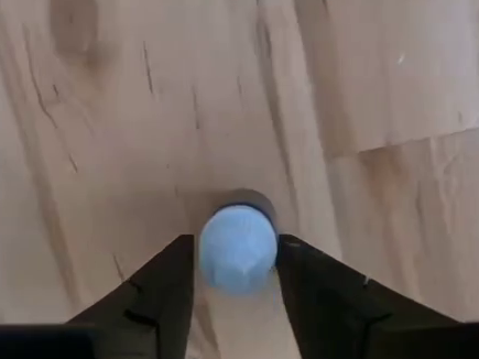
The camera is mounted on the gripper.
[request] What's the offset between my fingertips and the white-capped bottle @ [236, 247], per axis of my own frame, in cm? Answer in a sentence.
[reply] In the end effector's own frame, reaching the white-capped bottle @ [236, 247] takes a move of 0.3 cm to the left, 0.8 cm up and 1.3 cm back.
